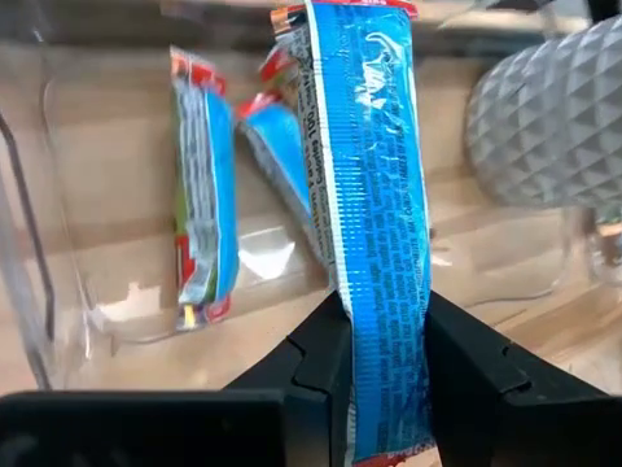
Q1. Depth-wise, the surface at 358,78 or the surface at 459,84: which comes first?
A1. The surface at 358,78.

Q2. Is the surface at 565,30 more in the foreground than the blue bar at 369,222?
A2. Nope.

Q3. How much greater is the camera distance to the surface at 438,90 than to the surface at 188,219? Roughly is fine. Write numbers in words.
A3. Eleven centimetres.

